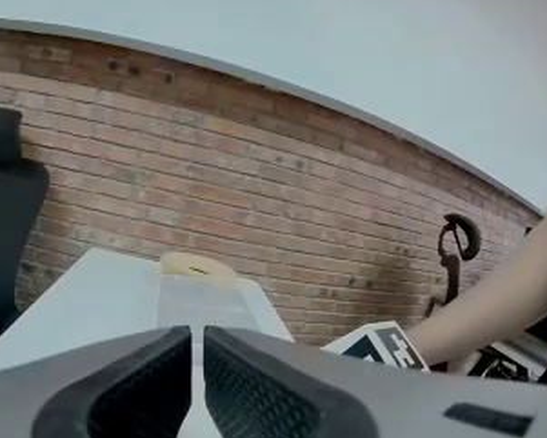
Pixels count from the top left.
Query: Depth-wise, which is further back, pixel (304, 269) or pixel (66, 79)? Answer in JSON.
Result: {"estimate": "pixel (304, 269)"}
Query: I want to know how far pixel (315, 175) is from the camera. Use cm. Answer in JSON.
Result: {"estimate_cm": 107.2}
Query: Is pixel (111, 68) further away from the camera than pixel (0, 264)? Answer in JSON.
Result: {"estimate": true}
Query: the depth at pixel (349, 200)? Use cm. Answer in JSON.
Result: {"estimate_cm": 115.5}
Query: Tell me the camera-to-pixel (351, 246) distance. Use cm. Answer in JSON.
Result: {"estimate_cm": 120.3}
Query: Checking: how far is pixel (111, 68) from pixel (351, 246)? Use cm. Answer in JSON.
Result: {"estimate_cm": 115.9}
